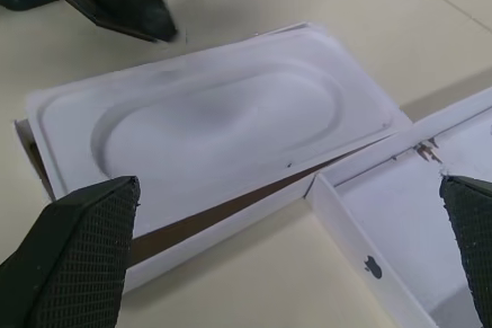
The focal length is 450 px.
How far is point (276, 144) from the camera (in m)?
0.22
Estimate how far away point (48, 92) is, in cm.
20.7
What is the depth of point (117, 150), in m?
0.21
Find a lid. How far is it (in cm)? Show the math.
Location: (214, 124)
Edges: (48, 174), (382, 90)
Size in the image = √((382 - 48)² + (174 - 90)²) = 344 px
Actual size ≈ 17.5 cm
Distance = focal length · actual size / size in the image = 450 · 17.5 / 344 = 22.9 cm
